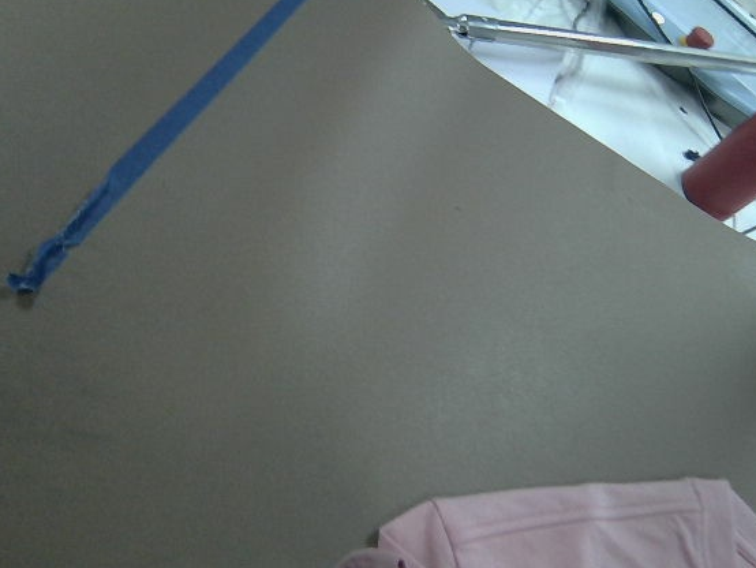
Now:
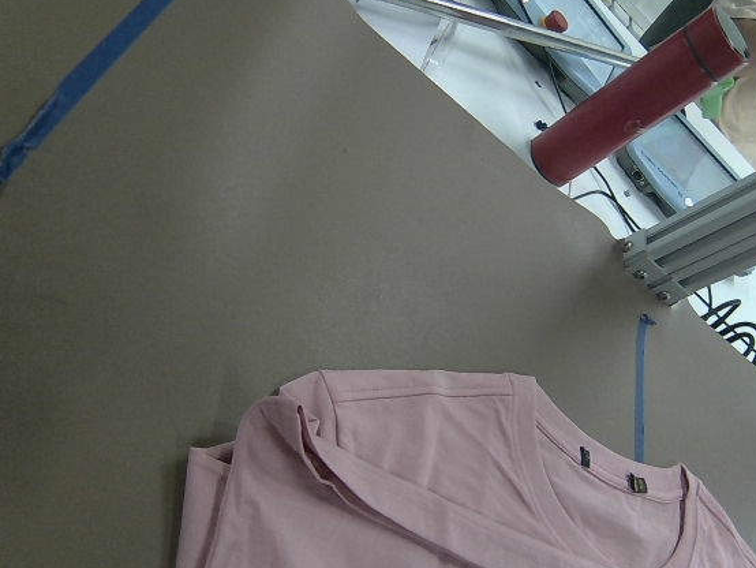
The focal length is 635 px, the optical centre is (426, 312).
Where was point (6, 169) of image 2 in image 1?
[38, 275]
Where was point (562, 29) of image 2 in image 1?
[708, 45]
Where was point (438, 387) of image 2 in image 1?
[597, 508]
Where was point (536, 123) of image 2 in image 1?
[686, 153]
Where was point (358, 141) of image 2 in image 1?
[472, 195]
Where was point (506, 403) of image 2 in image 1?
[693, 523]
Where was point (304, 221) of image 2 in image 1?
[408, 301]
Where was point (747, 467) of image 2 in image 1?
out of view
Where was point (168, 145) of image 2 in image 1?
[239, 225]
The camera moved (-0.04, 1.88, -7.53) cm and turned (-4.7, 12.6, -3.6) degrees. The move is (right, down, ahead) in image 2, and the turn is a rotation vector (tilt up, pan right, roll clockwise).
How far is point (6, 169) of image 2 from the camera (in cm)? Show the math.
Same point in image 1: (38, 275)
Lens distortion: small
Corrected for the turn = (38, 275) rotated by (4.7, -12.6, 3.6) degrees = (-188, 176)
Parallax in x = -188 − 6 = -194 px
Pixels from centre = -188 − 426 = -614 px
Depth = (focal length × move right − pixels from centre × move ahead) ÷ parallax = (635 × (-0.04) − (-614) × (-7.53)) ÷ (-194) = (-25.4 − 4623.42) ÷ (-194) = -4648.82 ÷ (-194) = 24.0 cm
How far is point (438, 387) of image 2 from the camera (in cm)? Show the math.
Same point in image 1: (597, 508)
Lens distortion: small
Corrected for the turn = (597, 508) rotated by (4.7, -12.6, 3.6) degrees = (441, 452)
Parallax in y = 452 − 387 = 65 px
Pixels from centre = 452 − 312 = 140 px
Depth = (focal length × move down − pixels from centre × move ahead) ÷ parallax = (635 × 1.88 − 140 × (-7.53)) ÷ 65 = (1193.8 − (-1054.2)) ÷ 65 = 2248 ÷ 65 = 34.6 cm
